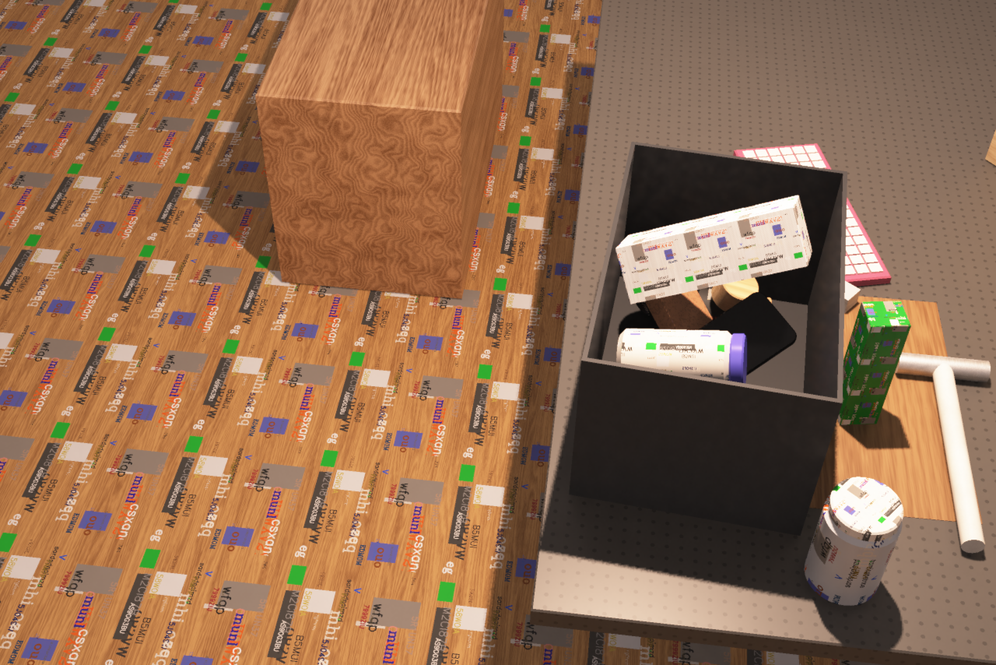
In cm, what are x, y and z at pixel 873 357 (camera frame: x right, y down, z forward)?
(42.6, 2.8, 141.2)

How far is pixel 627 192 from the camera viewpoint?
4.999ft

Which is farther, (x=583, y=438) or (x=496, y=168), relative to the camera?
(x=496, y=168)

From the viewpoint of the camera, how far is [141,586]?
7.216ft

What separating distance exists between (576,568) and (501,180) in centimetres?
180.6

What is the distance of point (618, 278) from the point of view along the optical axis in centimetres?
165.8

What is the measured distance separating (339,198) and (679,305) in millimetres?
1267

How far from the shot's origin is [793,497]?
1.34 meters

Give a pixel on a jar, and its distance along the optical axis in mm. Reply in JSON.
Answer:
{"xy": [686, 352], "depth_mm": 1331}

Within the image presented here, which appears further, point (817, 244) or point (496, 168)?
point (496, 168)

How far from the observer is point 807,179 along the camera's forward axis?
150.1 cm

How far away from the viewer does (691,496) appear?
137.1cm

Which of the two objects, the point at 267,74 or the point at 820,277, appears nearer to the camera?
the point at 820,277

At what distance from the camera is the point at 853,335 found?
1.43 m

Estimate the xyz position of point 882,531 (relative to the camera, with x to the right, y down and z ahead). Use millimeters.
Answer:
(379, 196, 1227)

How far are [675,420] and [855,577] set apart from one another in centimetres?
24.2

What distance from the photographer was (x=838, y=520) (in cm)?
124.1

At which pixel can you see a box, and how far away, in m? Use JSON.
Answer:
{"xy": [715, 250], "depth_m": 1.334}

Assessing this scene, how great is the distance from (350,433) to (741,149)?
1.01 meters
